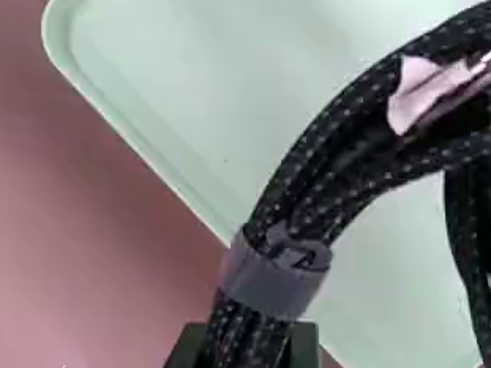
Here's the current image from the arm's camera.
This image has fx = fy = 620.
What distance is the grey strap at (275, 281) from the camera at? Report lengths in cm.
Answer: Approx. 12.1 centimetres
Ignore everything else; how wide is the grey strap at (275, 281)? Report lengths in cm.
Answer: Approx. 2.0 centimetres
